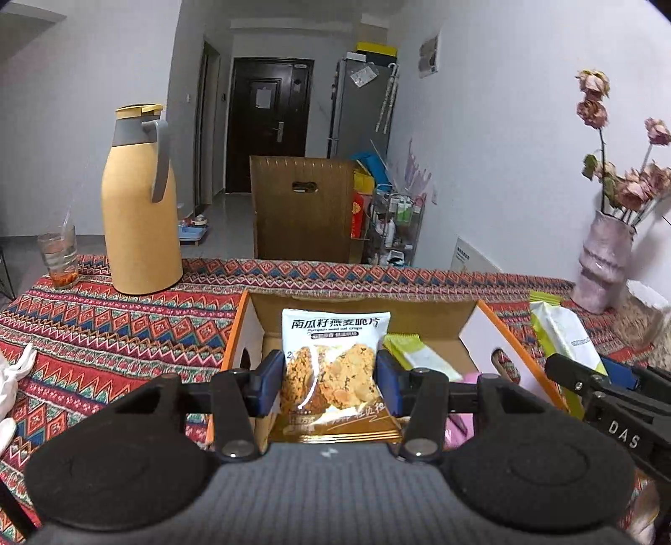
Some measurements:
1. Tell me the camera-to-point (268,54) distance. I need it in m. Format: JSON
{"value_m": 3.622}
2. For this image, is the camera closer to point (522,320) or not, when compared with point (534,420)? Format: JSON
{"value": false}
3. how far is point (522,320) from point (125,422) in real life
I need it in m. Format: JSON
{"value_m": 0.619}
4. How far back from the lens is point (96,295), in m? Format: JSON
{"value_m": 0.436}
